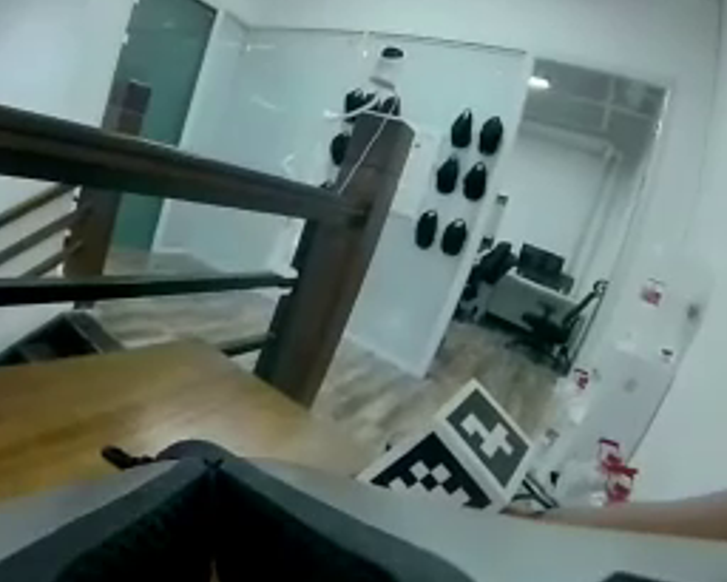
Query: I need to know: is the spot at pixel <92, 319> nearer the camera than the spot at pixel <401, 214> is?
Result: Yes.
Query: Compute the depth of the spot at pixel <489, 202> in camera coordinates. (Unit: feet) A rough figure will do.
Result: 10 feet.
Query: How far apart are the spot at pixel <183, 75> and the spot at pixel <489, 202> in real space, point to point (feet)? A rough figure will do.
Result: 9 feet.
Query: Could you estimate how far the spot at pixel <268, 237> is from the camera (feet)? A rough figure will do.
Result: 12 feet.
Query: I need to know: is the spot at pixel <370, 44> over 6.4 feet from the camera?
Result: Yes.
